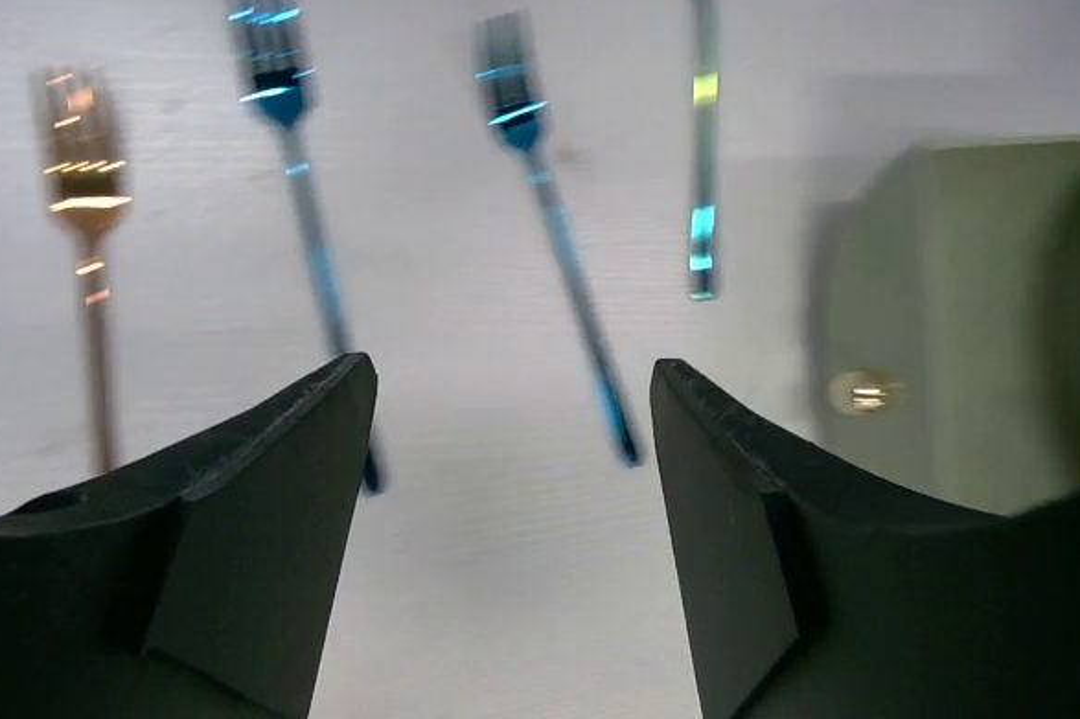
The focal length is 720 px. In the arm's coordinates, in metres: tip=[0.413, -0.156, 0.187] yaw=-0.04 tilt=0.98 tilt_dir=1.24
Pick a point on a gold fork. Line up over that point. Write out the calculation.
Gold fork: pixel (74, 103)
Where the gripper would land: (372, 342)
Error right in the picture ≈ -0.110 m
Error up in the picture ≈ 0.088 m
Picture right, in the arm's axes = (cos(yaw), sin(yaw)) = (cos(-0.04), sin(-0.04)) = (0.999, -0.040)
Picture up, in the arm's axes = (-sin(yaw), cos(yaw)) = (0.040, 0.999)
Move = error right × picture right + error up × picture up = -0.110 × (0.999, -0.040) + 0.088 × (0.040, 0.999) = (-0.106, 0.092) m
New position = tip + move = (0.413, -0.156) + (-0.106, 0.092) = (0.307, -0.064) m
Distance to move = √((-0.106)² + 0.092²) = 0.140 m
Lined up to begin with (within 0.02 m)? 0.140 ≥ 0.02, so no
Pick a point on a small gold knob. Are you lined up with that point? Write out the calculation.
Small gold knob: pixel (860, 392)
Where the gripper would land: (372, 342)
Error right in the picture ≈ 0.216 m
Error up in the picture ≈ -0.023 m
Picture right, in the arm's axes = (cos(yaw), sin(yaw)) = (cos(-0.04), sin(-0.04)) = (0.999, -0.040)
Picture up, in the arm's axes = (-sin(yaw), cos(yaw)) = (0.040, 0.999)
Move = error right × picture right + error up × picture up = 0.216 × (0.999, -0.040) + (-0.023) × (0.040, 0.999) = (0.215, -0.032) m
New position = tip + move = (0.413, -0.156) + (0.215, -0.032) = (0.628, -0.188) m
Distance to move = √(0.215² + (-0.032)²) = 0.217 m
Lined up (within 0.02 m)? 0.217 ≥ 0.02, so no
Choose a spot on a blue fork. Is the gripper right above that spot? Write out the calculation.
Blue fork: pixel (262, 6)
Where the gripper would land: (372, 342)
Error right in the picture ≈ -0.046 m
Error up in the picture ≈ 0.133 m
Picture right, in the arm's axes = (cos(yaw), sin(yaw)) = (cos(-0.04), sin(-0.04)) = (0.999, -0.040)
Picture up, in the arm's axes = (-sin(yaw), cos(yaw)) = (0.040, 0.999)
Move = error right × picture right + error up × picture up = -0.046 × (0.999, -0.040) + 0.133 × (0.040, 0.999) = (-0.041, 0.135) m
New position = tip + move = (0.413, -0.156) + (-0.041, 0.135) = (0.372, -0.021) m
Distance to move = √((-0.041)² + 0.135²) = 0.141 m
Lined up (within 0.02 m)? 0.141 ≥ 0.02, so no
